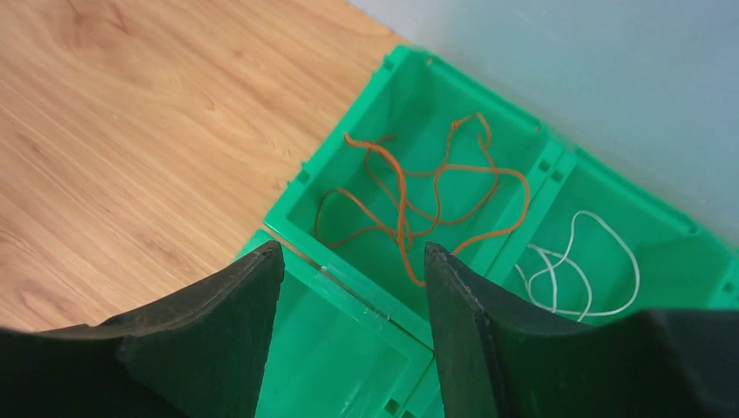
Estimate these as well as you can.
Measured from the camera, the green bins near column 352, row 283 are 20.5 centimeters away.
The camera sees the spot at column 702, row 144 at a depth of 22.8 centimeters.
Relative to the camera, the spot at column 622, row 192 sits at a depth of 25.6 centimeters.
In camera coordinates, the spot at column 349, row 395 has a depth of 26.5 centimeters.
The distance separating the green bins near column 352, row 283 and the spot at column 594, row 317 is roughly 19.6 centimeters.
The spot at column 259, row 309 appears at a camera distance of 11.3 centimeters.
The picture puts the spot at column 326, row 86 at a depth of 31.4 centimeters.
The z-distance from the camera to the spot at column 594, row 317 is 27.6 centimeters.
